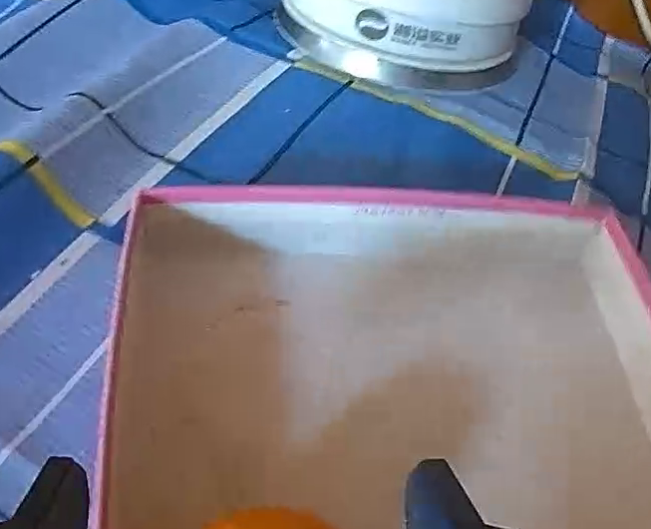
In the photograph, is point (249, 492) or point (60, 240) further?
point (60, 240)

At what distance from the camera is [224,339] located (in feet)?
0.652

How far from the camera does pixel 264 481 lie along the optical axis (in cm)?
16.9

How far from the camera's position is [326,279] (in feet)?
0.729

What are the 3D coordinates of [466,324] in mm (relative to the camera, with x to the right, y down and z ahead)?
(51, 21, 219)

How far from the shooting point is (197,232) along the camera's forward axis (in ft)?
0.699

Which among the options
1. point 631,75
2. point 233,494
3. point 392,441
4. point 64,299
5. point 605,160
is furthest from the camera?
point 631,75

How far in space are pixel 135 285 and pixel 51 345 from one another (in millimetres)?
38

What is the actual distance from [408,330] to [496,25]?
197 mm

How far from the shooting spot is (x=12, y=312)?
0.196 meters

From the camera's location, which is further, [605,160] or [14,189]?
[605,160]

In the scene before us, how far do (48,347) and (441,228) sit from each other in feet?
0.482

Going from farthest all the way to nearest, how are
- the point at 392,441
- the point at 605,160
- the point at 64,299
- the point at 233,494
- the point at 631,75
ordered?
the point at 631,75 > the point at 605,160 > the point at 64,299 > the point at 392,441 > the point at 233,494

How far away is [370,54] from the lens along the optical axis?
0.324m

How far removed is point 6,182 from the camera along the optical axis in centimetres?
21.1

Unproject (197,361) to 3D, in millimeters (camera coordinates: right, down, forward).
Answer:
(-41, 31, 191)

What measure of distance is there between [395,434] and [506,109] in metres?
0.216

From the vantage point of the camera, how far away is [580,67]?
0.402 m

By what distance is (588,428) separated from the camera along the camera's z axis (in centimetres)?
19.8

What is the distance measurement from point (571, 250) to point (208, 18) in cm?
24.5

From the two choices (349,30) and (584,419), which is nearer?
(584,419)

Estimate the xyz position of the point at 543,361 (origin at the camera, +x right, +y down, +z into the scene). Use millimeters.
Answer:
(81, 34, 214)

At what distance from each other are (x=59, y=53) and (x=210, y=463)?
240 millimetres
